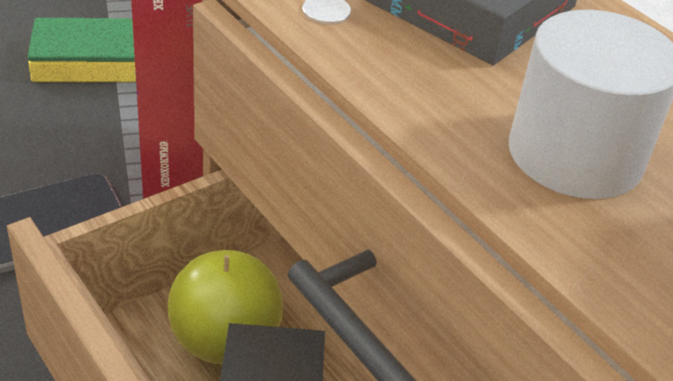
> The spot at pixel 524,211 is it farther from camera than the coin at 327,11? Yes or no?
No
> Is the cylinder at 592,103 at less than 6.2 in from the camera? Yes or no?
No
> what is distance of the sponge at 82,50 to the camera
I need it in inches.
About 34.5 in
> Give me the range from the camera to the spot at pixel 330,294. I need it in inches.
About 15.5 in
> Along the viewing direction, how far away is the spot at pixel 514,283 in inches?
About 14.0 in
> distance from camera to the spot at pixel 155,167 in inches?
About 23.9 in
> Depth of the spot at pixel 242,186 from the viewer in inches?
About 19.8 in
